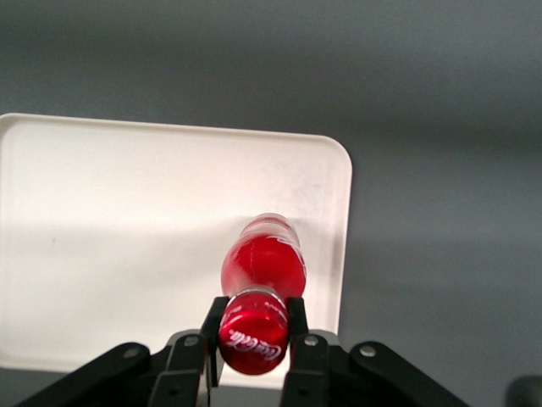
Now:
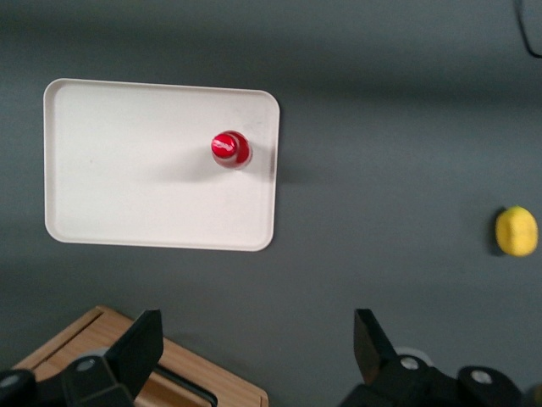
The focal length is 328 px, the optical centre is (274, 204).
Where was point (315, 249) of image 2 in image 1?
hidden
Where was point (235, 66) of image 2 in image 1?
[282, 96]
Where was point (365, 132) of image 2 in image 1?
[486, 203]
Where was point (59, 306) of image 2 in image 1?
out of view
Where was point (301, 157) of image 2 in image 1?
[383, 241]
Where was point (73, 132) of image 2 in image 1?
[27, 195]
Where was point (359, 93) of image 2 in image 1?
[478, 141]
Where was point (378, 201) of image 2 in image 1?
[503, 312]
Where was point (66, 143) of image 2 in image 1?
[16, 212]
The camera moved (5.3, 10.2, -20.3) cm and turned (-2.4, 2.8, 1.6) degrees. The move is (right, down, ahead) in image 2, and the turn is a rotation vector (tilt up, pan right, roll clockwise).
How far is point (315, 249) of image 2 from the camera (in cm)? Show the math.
In image 1: hidden, so can't triangulate
Depth ≈ 57.3 cm
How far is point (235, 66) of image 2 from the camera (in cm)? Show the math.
In image 1: (282, 96)
Lens distortion: small
Without the rotation = (282, 96) rotated by (2.4, -2.8, -1.6) degrees = (263, 81)
Parallax in x = 263 − 235 = 28 px
Pixels from centre = 263 − 274 = -11 px
Depth = (focal length × move right − pixels from centre × move ahead) / parallax = (328 × 5.3 − (-11) × (-20.3)) / 28 = (1738.4 − 223.3) / 28 = 1515.1 / 28 = 54.1 cm
